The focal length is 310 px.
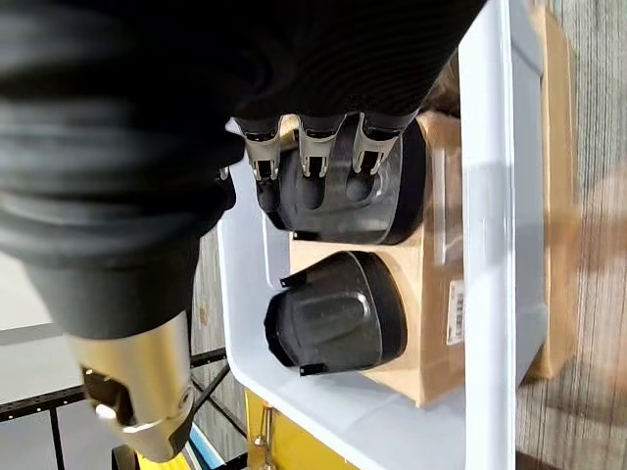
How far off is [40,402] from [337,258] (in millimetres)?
799

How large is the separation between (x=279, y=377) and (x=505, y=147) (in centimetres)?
37.1

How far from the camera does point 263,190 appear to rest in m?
0.17

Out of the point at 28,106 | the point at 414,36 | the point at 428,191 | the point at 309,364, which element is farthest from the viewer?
the point at 309,364

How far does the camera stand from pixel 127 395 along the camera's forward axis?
6.7 centimetres

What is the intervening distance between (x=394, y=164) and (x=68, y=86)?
0.809 feet

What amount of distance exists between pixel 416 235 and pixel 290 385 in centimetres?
25.9

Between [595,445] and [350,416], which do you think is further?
[595,445]

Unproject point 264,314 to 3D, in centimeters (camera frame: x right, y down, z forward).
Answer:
(-5.4, 10.0, 47.7)

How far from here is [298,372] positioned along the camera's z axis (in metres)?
0.43

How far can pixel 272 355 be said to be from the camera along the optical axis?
46.9cm

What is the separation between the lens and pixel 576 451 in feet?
1.72

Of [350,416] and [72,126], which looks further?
[350,416]

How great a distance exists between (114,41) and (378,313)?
0.29 metres

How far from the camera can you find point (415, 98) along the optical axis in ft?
0.28

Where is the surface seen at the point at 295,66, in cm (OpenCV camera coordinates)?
(-0.1, -3.8, 6.4)

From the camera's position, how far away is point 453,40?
0.07 metres

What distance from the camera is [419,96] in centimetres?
8.6

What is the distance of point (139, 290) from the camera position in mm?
56

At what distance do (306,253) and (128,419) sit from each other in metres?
0.33

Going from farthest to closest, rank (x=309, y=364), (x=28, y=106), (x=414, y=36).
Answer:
(x=309, y=364), (x=414, y=36), (x=28, y=106)

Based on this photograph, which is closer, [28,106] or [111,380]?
[28,106]

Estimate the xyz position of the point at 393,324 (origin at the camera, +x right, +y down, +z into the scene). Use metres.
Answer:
(0.092, 0.073, 0.301)
